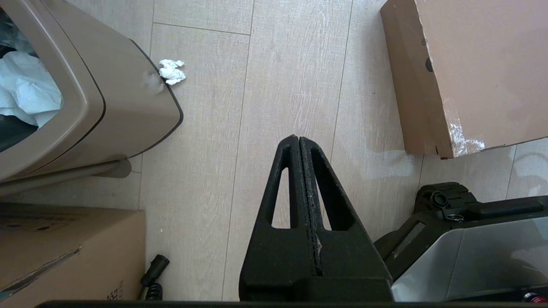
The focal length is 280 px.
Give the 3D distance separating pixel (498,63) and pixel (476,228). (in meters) 0.284
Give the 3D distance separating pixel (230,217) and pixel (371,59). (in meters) 0.474
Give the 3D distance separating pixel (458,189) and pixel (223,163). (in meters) 0.493
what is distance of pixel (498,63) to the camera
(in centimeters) 45.9
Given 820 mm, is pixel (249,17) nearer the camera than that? Yep.
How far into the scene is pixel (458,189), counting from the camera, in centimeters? 54.2
